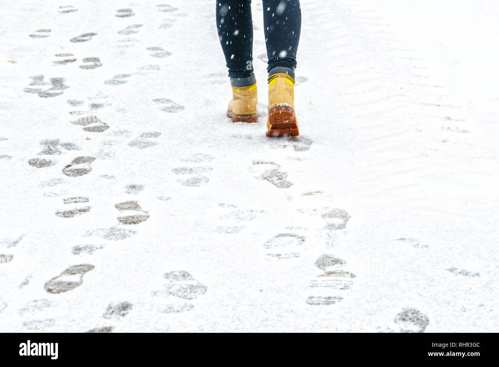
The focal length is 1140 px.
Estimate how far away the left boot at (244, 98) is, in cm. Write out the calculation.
Endpoints: (241, 77), (242, 122)
Real size ≈ 14.1 cm
Apparent size = √((242 - 241)² + (122 - 77)²) = 45 px
Distance = focal length · real size / apparent size = 1140 · 14.1 / 45 = 357.2 cm
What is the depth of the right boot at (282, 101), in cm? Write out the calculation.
Endpoints: (279, 73), (282, 136)
Real size ≈ 19.0 cm
Apparent size = √((282 - 279)² + (136 - 73)²) = 63 px
Distance = focal length · real size / apparent size = 1140 · 19.0 / 63 = 343.8 cm
